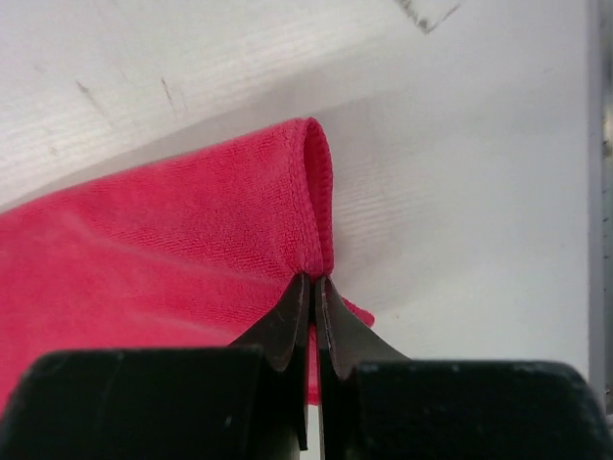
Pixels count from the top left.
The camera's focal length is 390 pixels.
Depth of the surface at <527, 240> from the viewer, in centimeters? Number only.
24.0
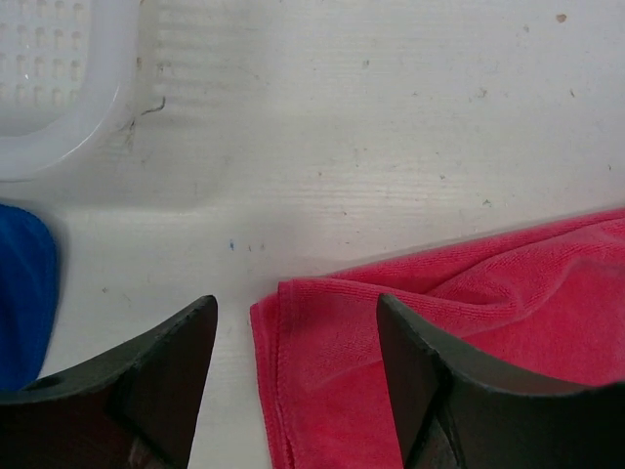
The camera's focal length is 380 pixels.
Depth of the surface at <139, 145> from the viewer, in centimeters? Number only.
21.8
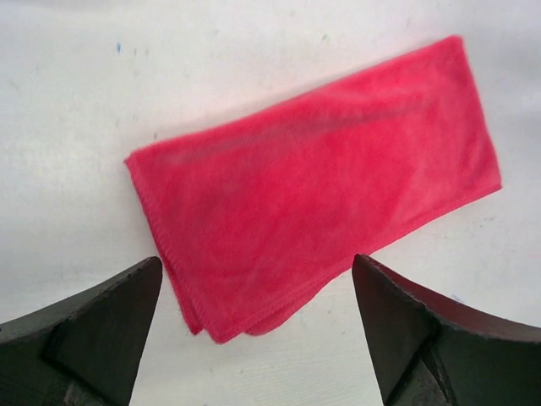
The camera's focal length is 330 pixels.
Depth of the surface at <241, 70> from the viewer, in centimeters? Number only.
25.5
